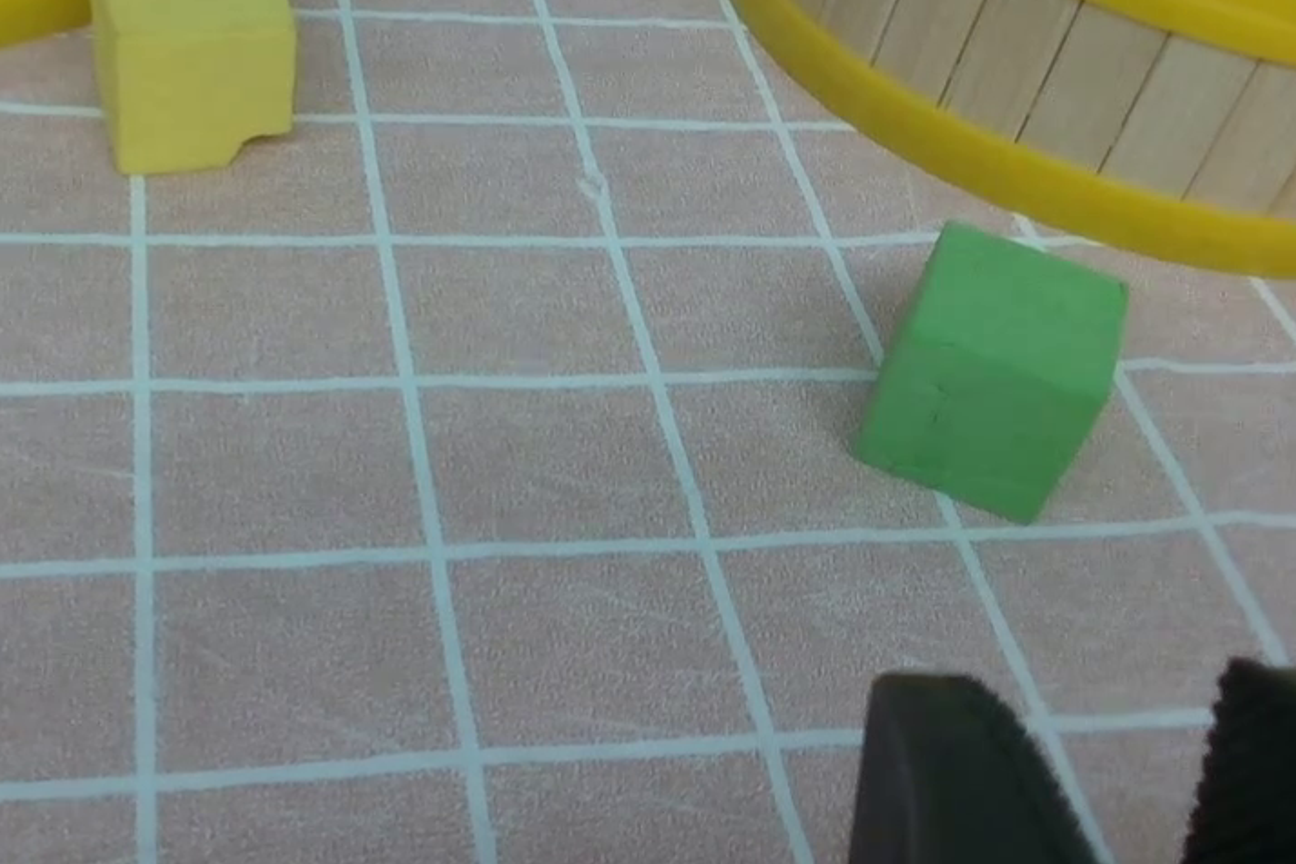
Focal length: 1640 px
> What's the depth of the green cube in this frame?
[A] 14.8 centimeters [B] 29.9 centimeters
B
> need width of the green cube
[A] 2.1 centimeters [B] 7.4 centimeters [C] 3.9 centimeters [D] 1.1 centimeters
C
